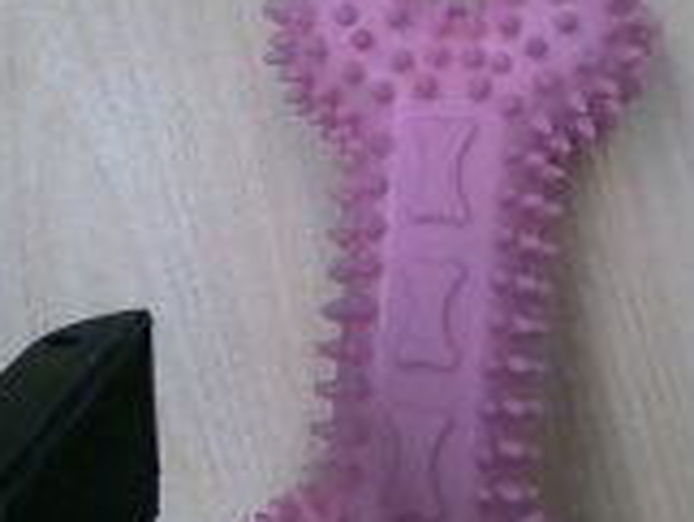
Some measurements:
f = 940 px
Input: How far is the pink bone toy seen at (x=437, y=342) from me, looking through this camera (cm)? Leave out the unit.
Output: 13.1
Input: As seen in the photo, which lies farther from the camera: the spot at (x=653, y=373) or the spot at (x=390, y=420)?
Output: spot at (x=653, y=373)
Input: Is the camera more than 7.4 centimeters away from the spot at (x=19, y=66)?
Output: yes
